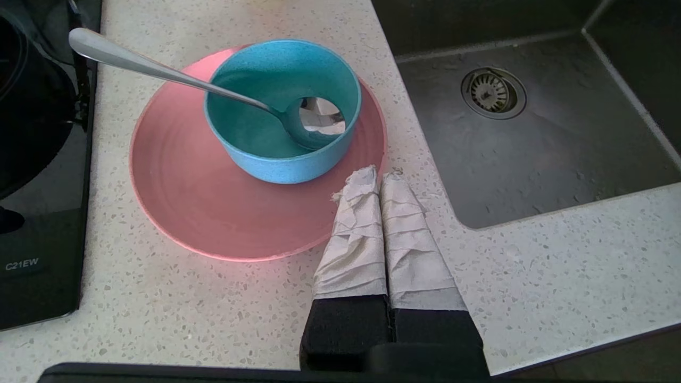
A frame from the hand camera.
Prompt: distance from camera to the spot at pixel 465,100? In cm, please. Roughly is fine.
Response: 63 centimeters

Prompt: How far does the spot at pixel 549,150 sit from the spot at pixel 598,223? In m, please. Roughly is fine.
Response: 0.33 meters

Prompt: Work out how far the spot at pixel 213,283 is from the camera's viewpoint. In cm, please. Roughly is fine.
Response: 25 centimeters

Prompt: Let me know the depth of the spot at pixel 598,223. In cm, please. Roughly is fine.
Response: 29 centimeters

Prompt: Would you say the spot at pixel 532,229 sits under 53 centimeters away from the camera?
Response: yes

